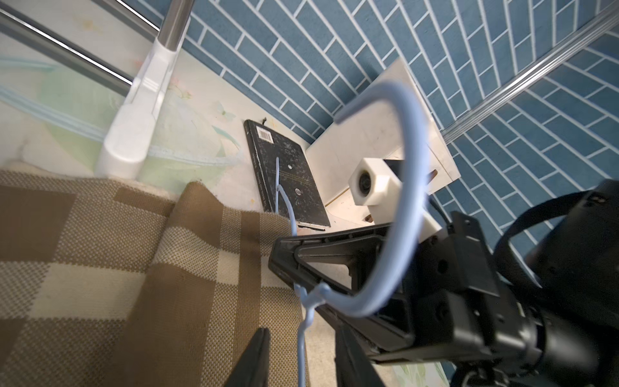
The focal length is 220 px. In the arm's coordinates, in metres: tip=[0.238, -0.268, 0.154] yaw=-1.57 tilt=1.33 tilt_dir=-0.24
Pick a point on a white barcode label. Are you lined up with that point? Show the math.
White barcode label: pixel (265, 136)
Spot straight below the gripper: (193, 367)
Gap right in the picture ≈ 0.028 m
Gap up in the picture ≈ 0.359 m
Picture right, in the arm's axes = (cos(yaw), sin(yaw)) = (cos(-1.57), sin(-1.57)) = (0.001, -1.000)
Picture up, in the arm's axes = (-sin(yaw), cos(yaw)) = (1.000, 0.001)
Move = gap right · picture right + gap up · picture up = 0.028 · (0.001, -1.000) + 0.359 · (1.000, 0.001) = (0.359, -0.028) m
New position = tip + move = (0.238, -0.268) + (0.359, -0.028) = (0.597, -0.296) m
Distance to move = √(0.359² + (-0.028)²) = 0.360 m
Lined up (within 0.02 m)? 0.360 ≥ 0.02, so no
